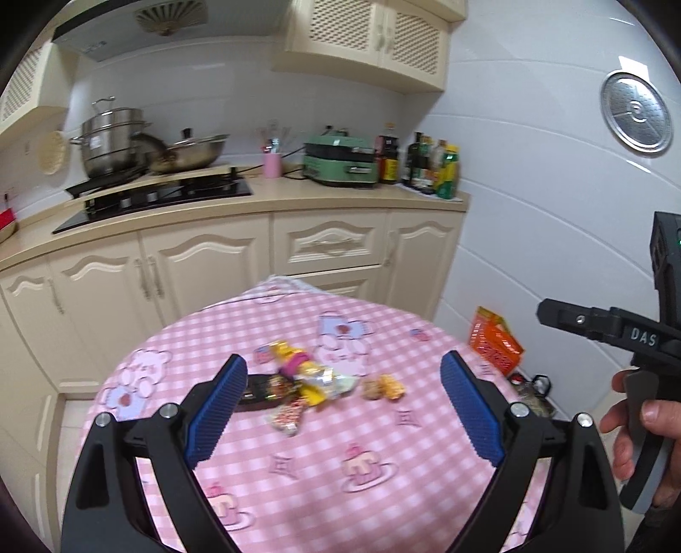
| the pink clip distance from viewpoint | Not found. |
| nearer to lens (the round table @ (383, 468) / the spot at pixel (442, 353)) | The round table @ (383, 468). |
